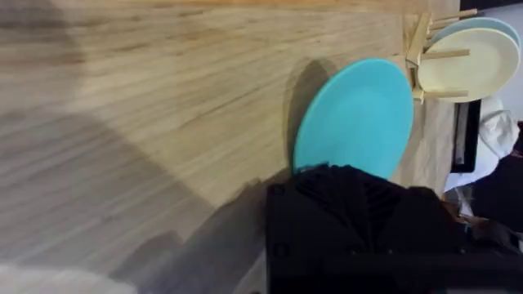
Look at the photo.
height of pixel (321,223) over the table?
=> 5.2 cm
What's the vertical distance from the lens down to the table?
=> 9.8 cm
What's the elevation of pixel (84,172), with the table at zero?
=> 0.0 cm
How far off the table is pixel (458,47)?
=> 5.7 cm
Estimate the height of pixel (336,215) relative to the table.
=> 5.3 cm
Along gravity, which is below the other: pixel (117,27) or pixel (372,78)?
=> pixel (117,27)
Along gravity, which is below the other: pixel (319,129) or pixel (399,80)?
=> pixel (319,129)
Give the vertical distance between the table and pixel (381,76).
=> 4.5 cm
